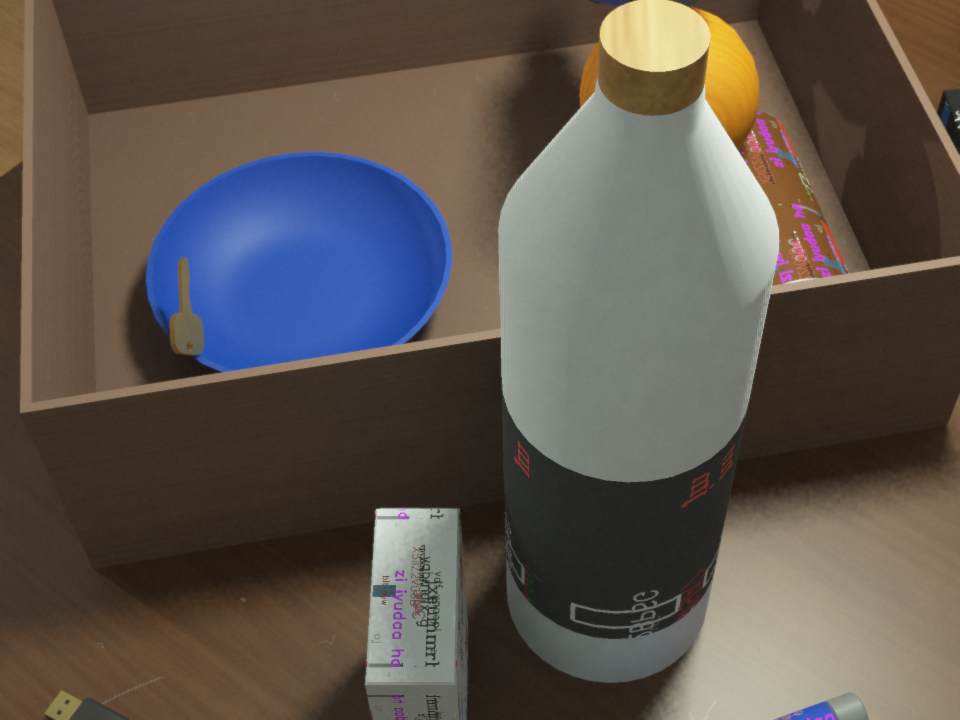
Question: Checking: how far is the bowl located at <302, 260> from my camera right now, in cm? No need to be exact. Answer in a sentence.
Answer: Relative to the camera, the bowl located at <302, 260> sits at a depth of 76 cm.

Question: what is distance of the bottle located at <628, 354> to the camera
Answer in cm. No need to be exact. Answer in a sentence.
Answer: The range from the camera to the bottle located at <628, 354> is 45 cm.

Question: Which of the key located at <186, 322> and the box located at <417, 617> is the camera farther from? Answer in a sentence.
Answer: Between the key located at <186, 322> and the box located at <417, 617>, the object deeper in the scene is the key.

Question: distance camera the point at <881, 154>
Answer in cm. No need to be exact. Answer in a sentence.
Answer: Along the camera's viewing axis, the point at <881, 154> is 72 cm out.

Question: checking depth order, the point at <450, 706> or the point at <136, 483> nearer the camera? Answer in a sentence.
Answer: Of the point at <450, 706> and the point at <136, 483>, the one in front from the camera's view is the point at <450, 706>.

